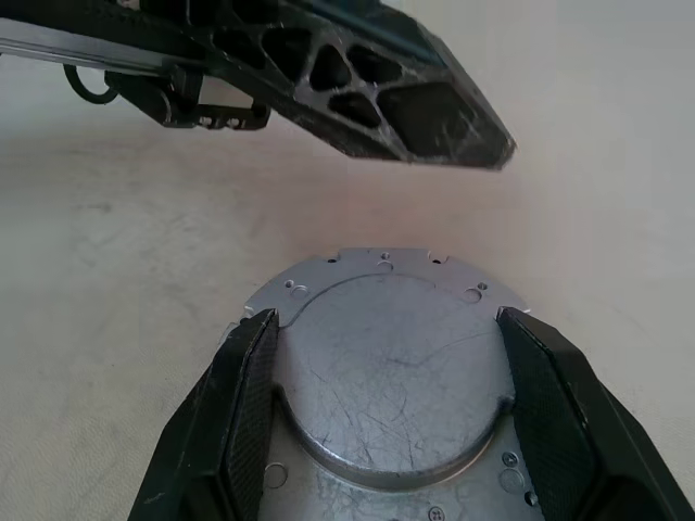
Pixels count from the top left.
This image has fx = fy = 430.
<question>Say the depth of the grey lid at (390, 365).
a: 3.7 inches
b: 7.3 inches</question>
<answer>a</answer>
<question>How far back from the lens is point (593, 411)?
a: 2.7 inches
b: 1.6 inches</question>
<answer>a</answer>
<question>Give me the range from the camera to point (108, 248).
a: 11.0 inches
b: 6.4 inches</question>
<answer>b</answer>
<question>what's the real distance point (337, 301) to the grey lid at (390, 365)
a: 0.9 inches
b: 0.4 inches</question>
<answer>a</answer>
<question>Distance of point (447, 446) from the lens?
a: 3.2 inches
b: 1.7 inches</question>
<answer>a</answer>
